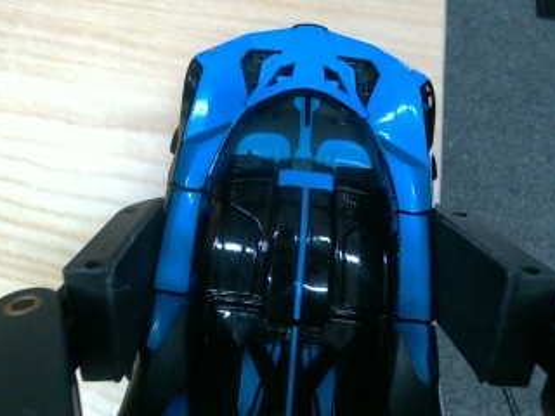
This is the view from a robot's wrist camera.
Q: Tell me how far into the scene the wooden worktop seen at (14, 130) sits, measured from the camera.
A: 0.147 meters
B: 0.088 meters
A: A
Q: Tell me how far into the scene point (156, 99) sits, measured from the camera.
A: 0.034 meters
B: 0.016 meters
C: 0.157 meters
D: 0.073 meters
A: C
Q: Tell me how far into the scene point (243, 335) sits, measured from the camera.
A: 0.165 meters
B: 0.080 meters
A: B
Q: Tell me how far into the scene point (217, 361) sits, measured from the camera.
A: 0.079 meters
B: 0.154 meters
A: A
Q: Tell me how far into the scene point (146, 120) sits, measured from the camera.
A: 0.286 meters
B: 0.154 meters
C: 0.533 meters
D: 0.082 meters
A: B
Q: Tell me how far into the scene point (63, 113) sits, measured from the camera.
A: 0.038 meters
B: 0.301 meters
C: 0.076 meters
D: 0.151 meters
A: D
